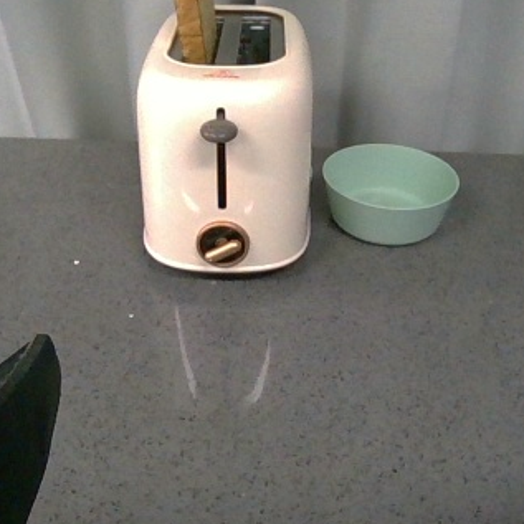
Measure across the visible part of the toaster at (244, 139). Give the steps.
Physical size ≈ 12.2 cm
Edge pixels: (139, 139), (309, 139)
Size in pixels = 309 - 139 = 170 px
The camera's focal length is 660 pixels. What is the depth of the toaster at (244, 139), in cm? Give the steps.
Distance = focal length · physical size / size in pixels = 660 · 12.2 / 170 = 47.4 cm
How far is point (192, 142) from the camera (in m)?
0.453
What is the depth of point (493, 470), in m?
0.375
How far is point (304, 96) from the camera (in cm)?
46.1
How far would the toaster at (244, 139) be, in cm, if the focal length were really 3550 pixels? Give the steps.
Distance = focal length · physical size / size in pixels = 3550 · 12.2 / 170 = 254.8 cm
